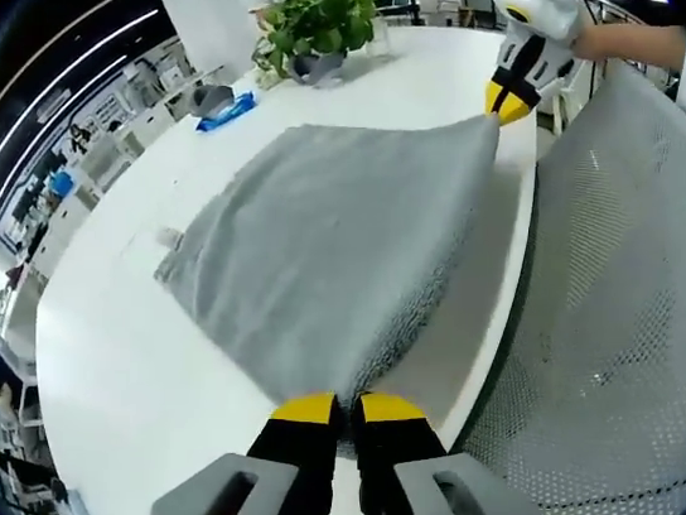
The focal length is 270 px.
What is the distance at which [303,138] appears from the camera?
1.284 ft

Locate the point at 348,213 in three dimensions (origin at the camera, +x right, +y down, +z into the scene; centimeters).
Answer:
(0.5, -4.3, 26.4)

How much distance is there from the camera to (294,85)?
64.1 cm

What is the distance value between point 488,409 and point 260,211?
300 mm

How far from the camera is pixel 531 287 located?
187mm

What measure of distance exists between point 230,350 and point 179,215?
0.28 metres

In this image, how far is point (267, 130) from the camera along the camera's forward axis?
0.47m

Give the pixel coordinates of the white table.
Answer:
(115,369)

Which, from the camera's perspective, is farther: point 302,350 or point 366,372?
point 302,350

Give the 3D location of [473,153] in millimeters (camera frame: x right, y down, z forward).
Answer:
(114, -94, 205)

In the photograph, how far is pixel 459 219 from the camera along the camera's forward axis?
167 mm

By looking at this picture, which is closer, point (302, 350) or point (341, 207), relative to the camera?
point (302, 350)

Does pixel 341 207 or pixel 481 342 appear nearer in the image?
pixel 481 342

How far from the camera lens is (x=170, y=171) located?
522 mm

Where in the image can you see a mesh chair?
(632, 331)

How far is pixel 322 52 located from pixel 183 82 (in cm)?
310.7

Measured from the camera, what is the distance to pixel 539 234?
0.21 meters

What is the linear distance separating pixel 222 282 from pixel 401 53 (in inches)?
33.91

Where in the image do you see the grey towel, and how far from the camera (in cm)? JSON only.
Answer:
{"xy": [329, 237], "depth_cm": 25.0}

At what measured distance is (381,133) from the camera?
0.34 m
